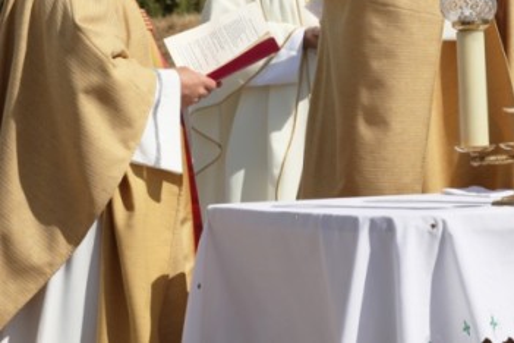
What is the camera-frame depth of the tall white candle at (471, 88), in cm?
735.6
